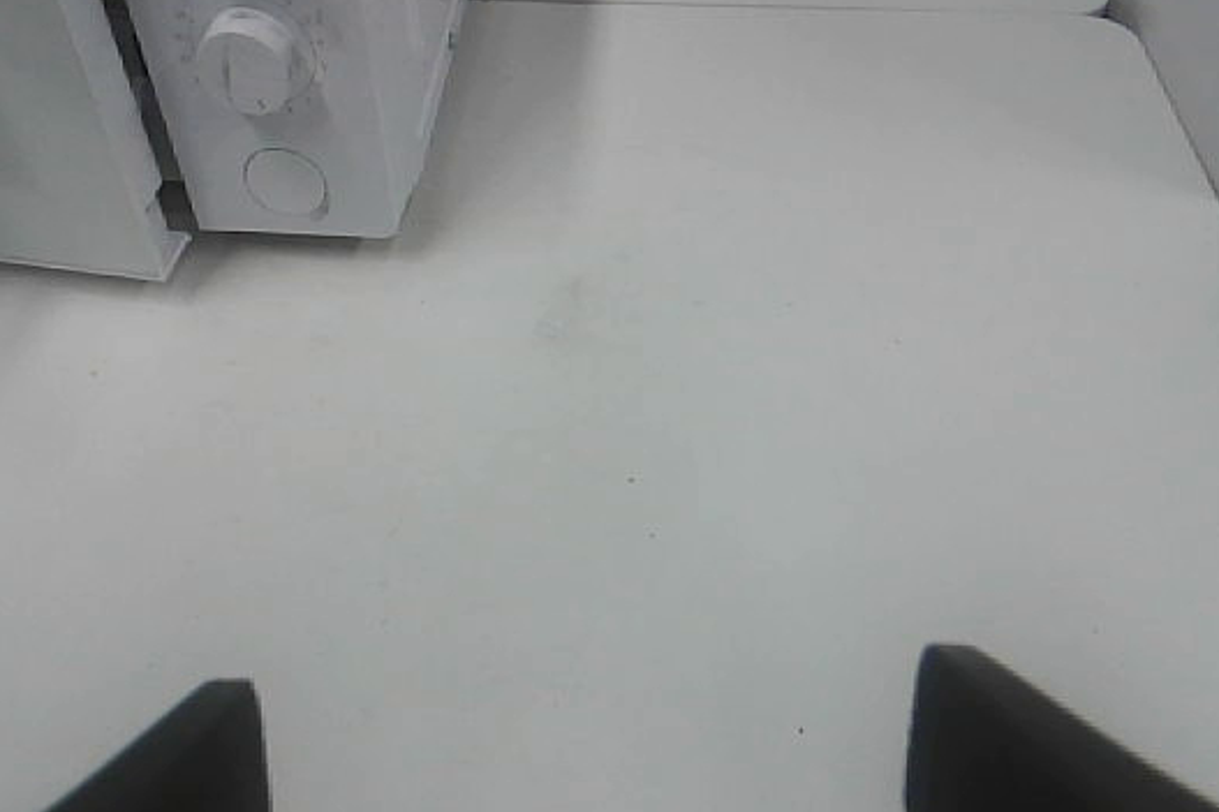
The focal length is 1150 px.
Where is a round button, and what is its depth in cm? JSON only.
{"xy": [283, 179], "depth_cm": 49.5}
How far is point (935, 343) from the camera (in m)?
0.490
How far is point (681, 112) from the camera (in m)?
0.600
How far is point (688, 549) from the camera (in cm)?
42.1
